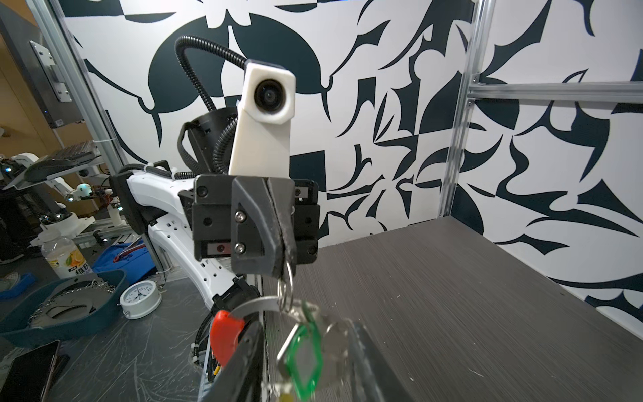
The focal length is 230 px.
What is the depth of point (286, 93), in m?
0.158
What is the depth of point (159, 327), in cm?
55.0
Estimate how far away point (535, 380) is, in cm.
39.2
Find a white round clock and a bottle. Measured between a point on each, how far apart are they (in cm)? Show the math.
White round clock: at (141, 296), depth ≈ 58.9 cm
Bottle: at (61, 253), depth ≈ 62.5 cm
Gap across the image ≈ 27.0 cm
Depth gap = 62.5 − 58.9 = 3.6 cm
Total distance = √(gap across the image² + depth gap²) = √(27.0² + 3.6²) = 27.2 cm
